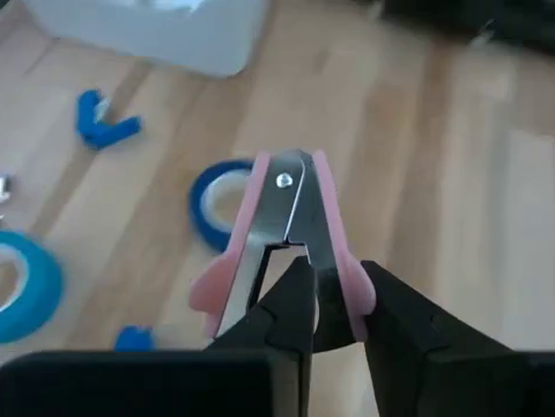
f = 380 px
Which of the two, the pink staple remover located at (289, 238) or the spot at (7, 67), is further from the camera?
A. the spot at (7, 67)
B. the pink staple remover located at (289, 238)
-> A. the spot at (7, 67)
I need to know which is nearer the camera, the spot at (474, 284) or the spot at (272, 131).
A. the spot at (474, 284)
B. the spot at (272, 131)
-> A. the spot at (474, 284)
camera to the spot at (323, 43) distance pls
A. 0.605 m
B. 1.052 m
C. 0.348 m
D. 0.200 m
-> C. 0.348 m
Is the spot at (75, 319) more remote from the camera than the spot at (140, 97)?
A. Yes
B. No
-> B. No
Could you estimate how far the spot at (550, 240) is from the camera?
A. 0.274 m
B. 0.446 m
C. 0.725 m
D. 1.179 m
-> A. 0.274 m
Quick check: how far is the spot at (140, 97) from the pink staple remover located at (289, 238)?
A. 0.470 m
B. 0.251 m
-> B. 0.251 m
